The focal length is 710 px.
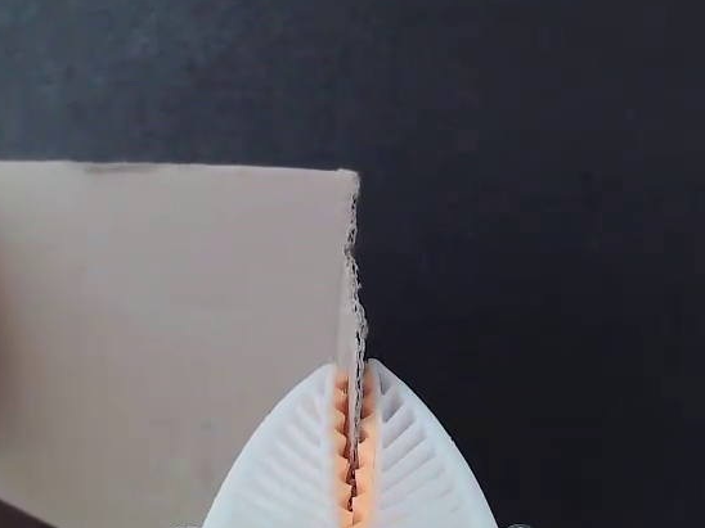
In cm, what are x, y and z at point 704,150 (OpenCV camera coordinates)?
(14.1, -4.6, 24.9)

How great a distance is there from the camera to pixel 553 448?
0.250m

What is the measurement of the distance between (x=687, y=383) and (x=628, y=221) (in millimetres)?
67

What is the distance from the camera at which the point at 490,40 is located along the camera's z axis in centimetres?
28.7

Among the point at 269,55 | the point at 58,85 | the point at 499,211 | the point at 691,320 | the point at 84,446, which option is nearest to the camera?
the point at 84,446

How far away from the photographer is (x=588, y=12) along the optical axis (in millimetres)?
274

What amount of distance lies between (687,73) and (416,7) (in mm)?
126

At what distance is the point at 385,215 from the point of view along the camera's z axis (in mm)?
289

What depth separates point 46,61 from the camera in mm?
379

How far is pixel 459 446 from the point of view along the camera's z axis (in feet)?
0.861

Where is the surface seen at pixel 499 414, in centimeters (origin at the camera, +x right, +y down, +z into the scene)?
(5.6, 5.7, 26.0)

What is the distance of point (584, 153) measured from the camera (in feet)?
0.871

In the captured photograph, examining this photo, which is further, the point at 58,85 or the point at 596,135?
the point at 58,85

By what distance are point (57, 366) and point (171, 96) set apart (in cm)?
17.5

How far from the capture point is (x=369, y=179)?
0.964ft

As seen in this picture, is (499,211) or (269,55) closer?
(499,211)

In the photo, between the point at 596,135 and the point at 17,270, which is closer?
the point at 17,270

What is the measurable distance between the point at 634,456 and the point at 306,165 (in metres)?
0.183

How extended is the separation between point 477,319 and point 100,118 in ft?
0.734

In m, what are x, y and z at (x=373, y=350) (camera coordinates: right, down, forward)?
(0.008, 0.034, 0.280)

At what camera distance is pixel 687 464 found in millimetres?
230

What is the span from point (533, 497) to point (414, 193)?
0.131 m

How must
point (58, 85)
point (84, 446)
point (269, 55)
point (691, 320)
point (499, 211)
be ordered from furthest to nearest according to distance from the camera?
point (58, 85)
point (269, 55)
point (499, 211)
point (691, 320)
point (84, 446)
